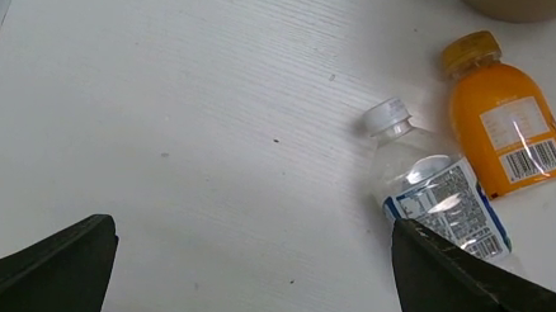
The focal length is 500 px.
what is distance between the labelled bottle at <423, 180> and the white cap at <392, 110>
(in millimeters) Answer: 53 mm.
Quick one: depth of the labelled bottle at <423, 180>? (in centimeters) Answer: 32.6 cm.
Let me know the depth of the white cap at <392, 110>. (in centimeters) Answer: 34.4 cm.
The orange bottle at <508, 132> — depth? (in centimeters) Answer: 32.4 cm.
